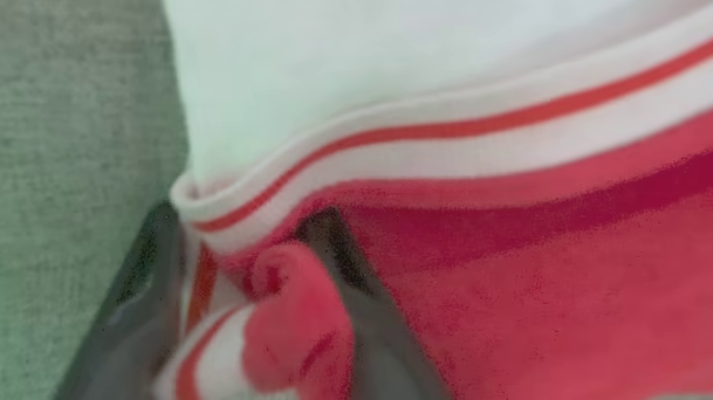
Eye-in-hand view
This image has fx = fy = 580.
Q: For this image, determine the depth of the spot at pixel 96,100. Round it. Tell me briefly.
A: Approximately 7 cm.
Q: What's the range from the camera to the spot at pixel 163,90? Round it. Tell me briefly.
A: About 7 cm.
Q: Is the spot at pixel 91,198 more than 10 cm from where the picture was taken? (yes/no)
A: No.
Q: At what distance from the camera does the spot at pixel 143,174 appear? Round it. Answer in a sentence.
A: The spot at pixel 143,174 sits about 8 cm away.
